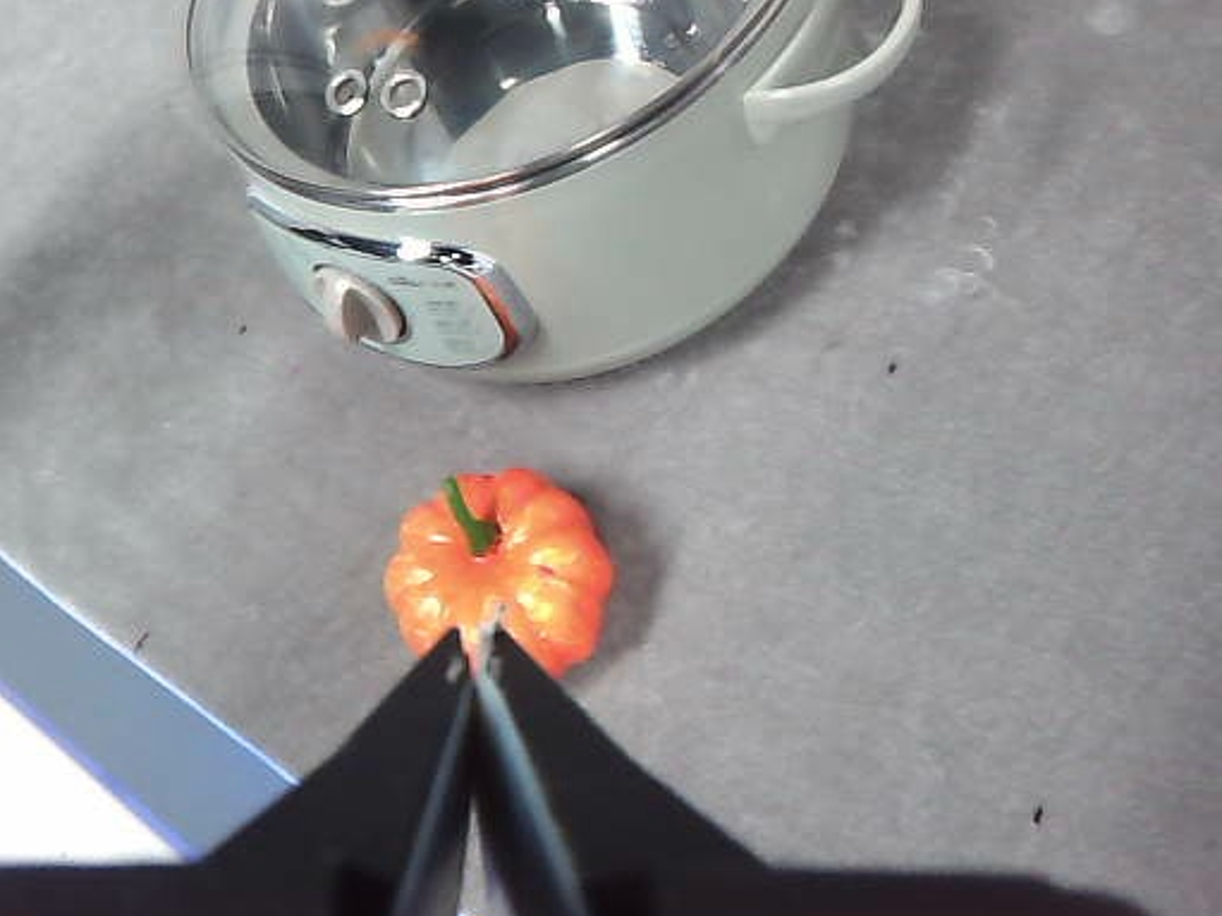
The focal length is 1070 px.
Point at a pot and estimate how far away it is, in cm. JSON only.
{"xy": [534, 115], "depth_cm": 51.5}
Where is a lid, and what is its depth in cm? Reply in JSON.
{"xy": [379, 68], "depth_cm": 50.2}
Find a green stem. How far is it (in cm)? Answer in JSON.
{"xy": [481, 532], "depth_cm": 37.9}
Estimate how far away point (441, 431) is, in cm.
47.1
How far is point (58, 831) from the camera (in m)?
0.443
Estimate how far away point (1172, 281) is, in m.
0.396
